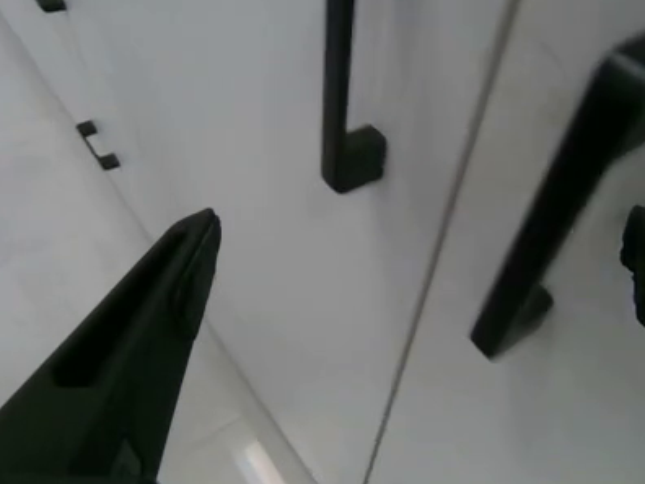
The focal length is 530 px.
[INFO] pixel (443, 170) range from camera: 6.7 inches
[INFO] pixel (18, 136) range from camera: 41.1 inches
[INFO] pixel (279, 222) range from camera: 12.8 inches
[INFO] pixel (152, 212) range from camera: 30.3 inches
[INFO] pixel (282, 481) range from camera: 26.2 inches
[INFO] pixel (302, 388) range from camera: 18.7 inches
